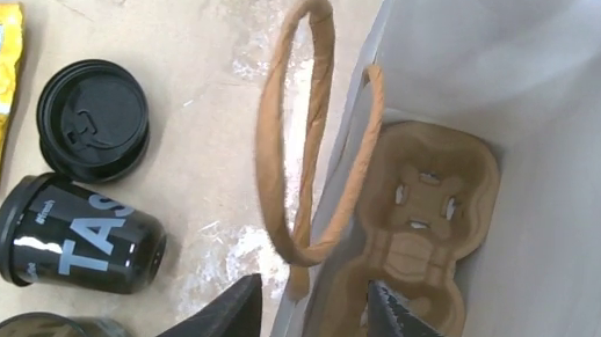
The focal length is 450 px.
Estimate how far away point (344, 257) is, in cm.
36.6
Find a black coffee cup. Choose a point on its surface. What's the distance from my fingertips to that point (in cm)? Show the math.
Where the fingertips would meet: at (313, 288), depth: about 14.8 cm
Black coffee cup: at (60, 233), depth: about 31.8 cm
Forward = object depth - fingertip depth = 31.8 - 14.8 = 17.0 cm
Right of the fingertips: about -18.8 cm
Down from the fingertips: about -1.0 cm
Straight-line distance = sqrt(forward^2 + right^2 + down^2) = sqrt(17.0^2 + (-18.8)^2 + (-1.0)^2) = 25.4 cm
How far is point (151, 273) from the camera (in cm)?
36.1
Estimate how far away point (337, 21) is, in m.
0.423
